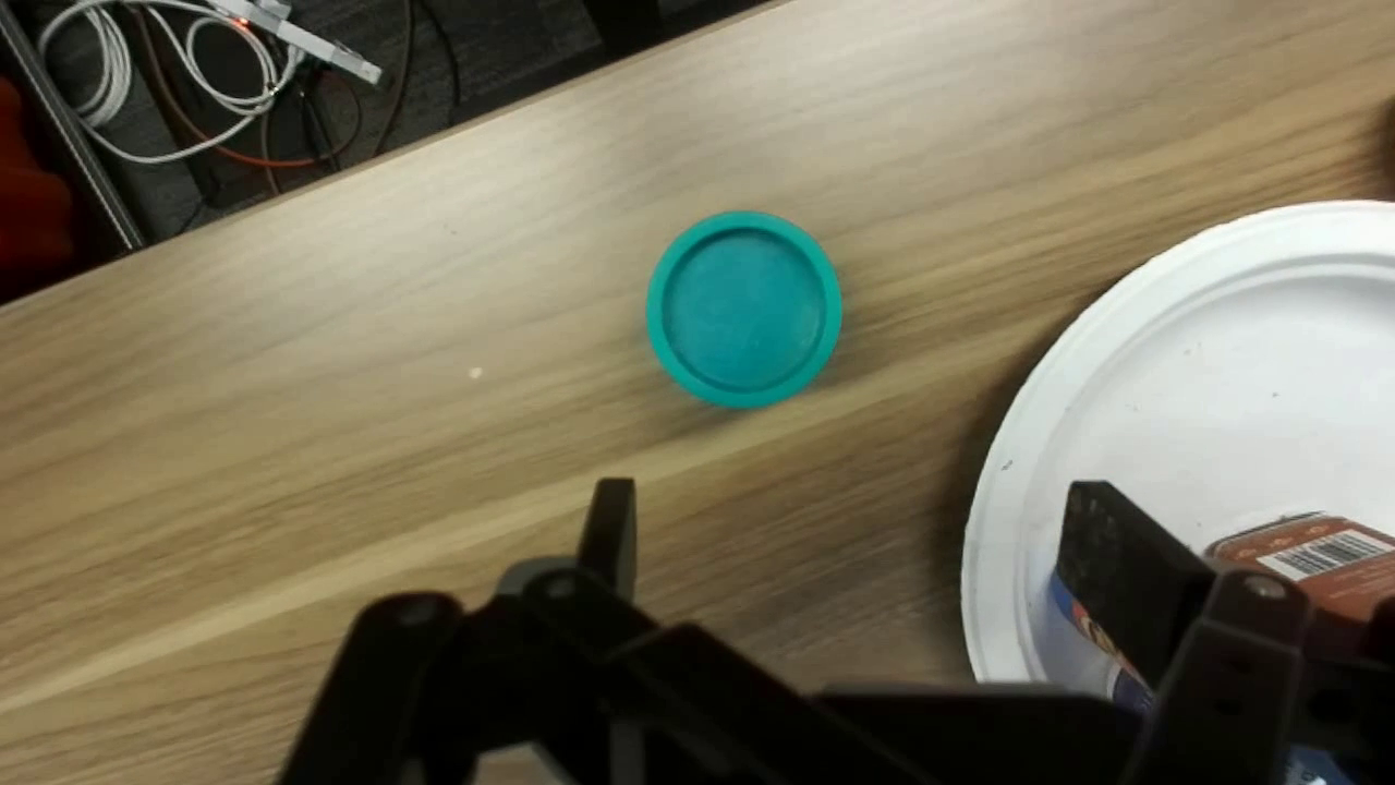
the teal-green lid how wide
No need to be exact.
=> 50 millimetres, roughly.
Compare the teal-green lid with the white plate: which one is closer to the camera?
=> The teal-green lid, it seems.
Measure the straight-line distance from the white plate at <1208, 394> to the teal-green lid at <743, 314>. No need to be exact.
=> 161 millimetres or so.
